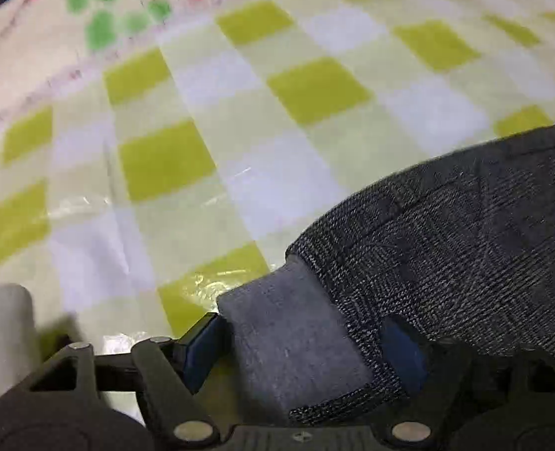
Please compare the point at (357, 439) and the point at (483, 20) and say which is nearer to the camera. Reply in plain English.
Looks like the point at (357, 439).
Please compare the point at (169, 45) and the point at (532, 436) and say which is nearer to the camera. Reply in plain English.
Looks like the point at (532, 436).
Please compare the point at (62, 75) and the point at (399, 59) and say which is nearer to the camera. Reply in plain English.
Looks like the point at (399, 59).
